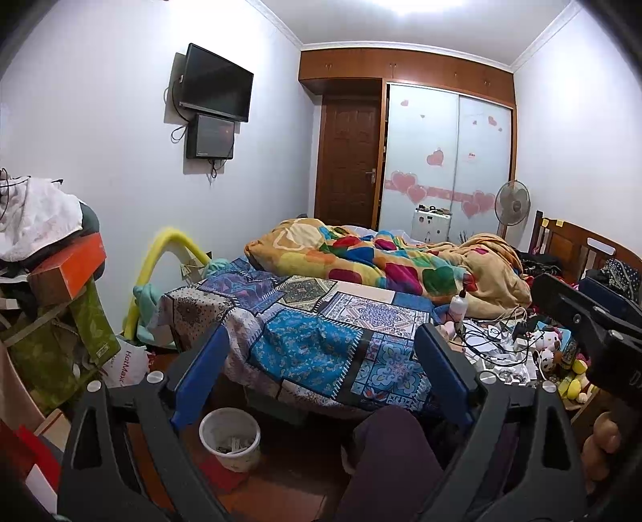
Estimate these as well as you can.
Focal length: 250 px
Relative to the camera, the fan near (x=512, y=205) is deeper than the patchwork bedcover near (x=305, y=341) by 1.03 m.
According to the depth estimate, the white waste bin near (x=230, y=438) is 0.65 m from the camera.
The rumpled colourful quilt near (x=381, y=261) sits 1.02 m from the camera.
